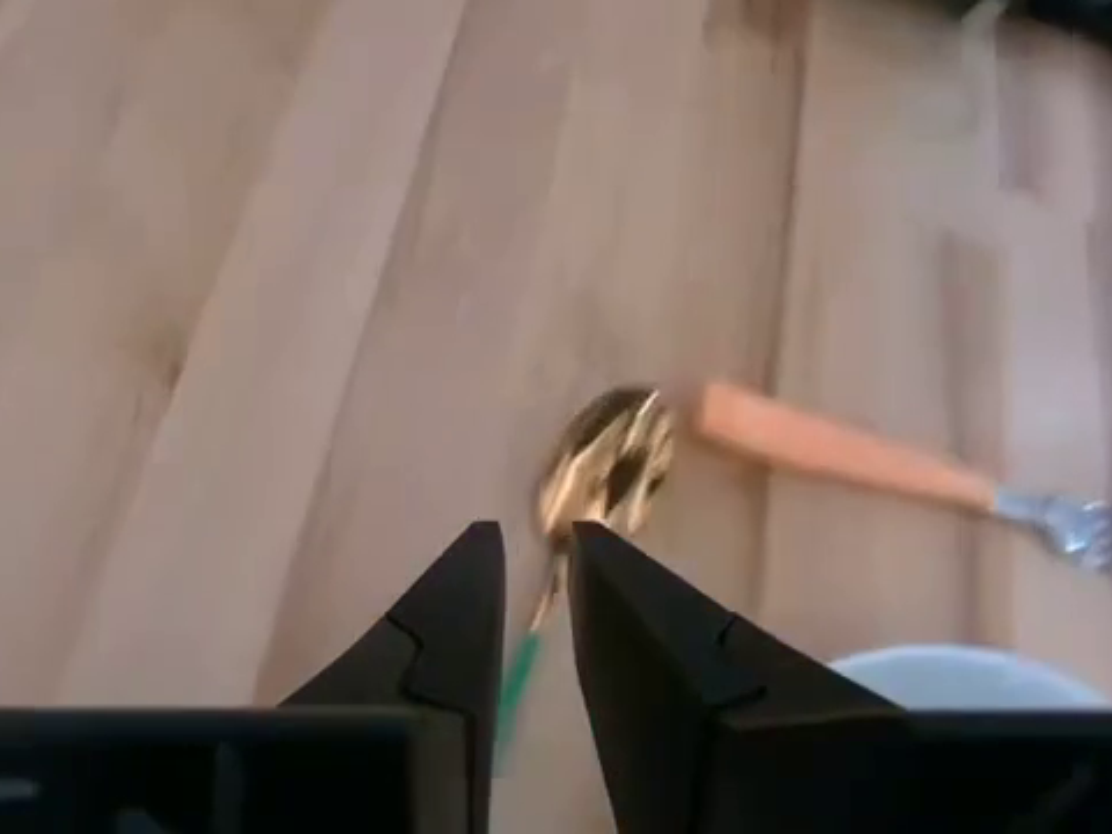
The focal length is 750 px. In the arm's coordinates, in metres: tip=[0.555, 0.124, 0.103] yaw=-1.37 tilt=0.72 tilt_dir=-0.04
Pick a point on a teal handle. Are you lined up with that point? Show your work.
Teal handle: pixel (522, 656)
Spot straight below the gripper: (435, 610)
Error right in the picture ≈ 0.025 m
Error up in the picture ≈ -0.012 m
Picture right, in the arm's axes = (cos(yaw), sin(yaw)) = (cos(-1.37), sin(-1.37)) = (0.199, -0.980)
Picture up, in the arm's axes = (-sin(yaw), cos(yaw)) = (0.980, 0.199)
Move = error right × picture right + error up × picture up = 0.025 × (0.199, -0.980) + (-0.012) × (0.980, 0.199) = (-0.007, -0.027) m
Target = tip + move = (0.555, 0.124) + (-0.007, -0.027) = (0.548, 0.097) m
Length of the move = √((-0.007)² + (-0.027)²) = 0.028 m
Lined up (within 0.02 m)? 0.028 ≥ 0.02, so no
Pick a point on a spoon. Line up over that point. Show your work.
Spoon: pixel (615, 448)
Spot straight below the gripper: (435, 610)
Error right in the picture ≈ 0.048 m
Error up in the picture ≈ 0.043 m
Picture right, in the arm's axes = (cos(yaw), sin(yaw)) = (cos(-1.37), sin(-1.37)) = (0.199, -0.980)
Picture up, in the arm's axes = (-sin(yaw), cos(yaw)) = (0.980, 0.199)
Move = error right × picture right + error up × picture up = 0.048 × (0.199, -0.980) + 0.043 × (0.980, 0.199) = (0.052, -0.038) m
Target = tip + move = (0.555, 0.124) + (0.052, -0.038) = (0.607, 0.086) m
Length of the move = √(0.052² + (-0.038)²) = 0.064 m
Lined up before the move (within 0.02 m)? 0.064 ≥ 0.02, so no
